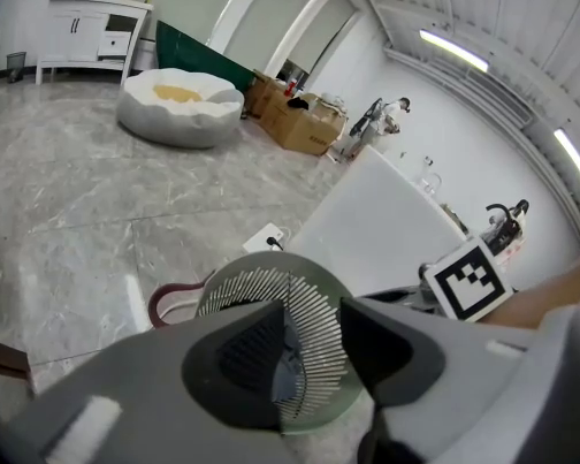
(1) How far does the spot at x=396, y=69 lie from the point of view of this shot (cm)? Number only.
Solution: 240.8
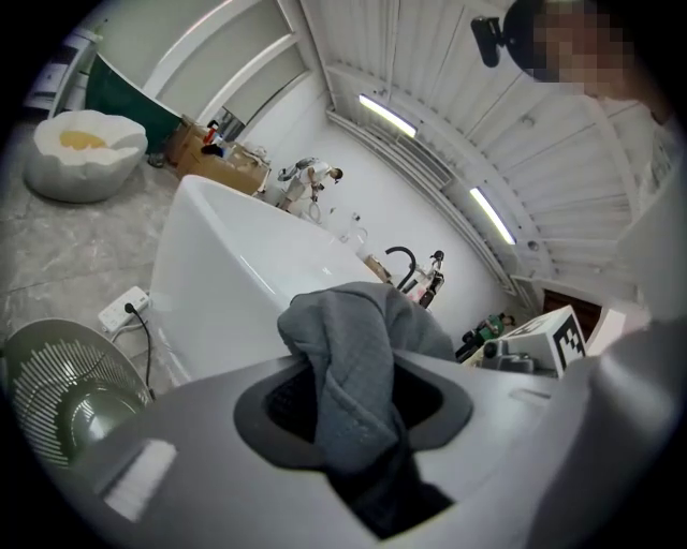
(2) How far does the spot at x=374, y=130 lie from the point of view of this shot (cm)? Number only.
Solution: 275.8
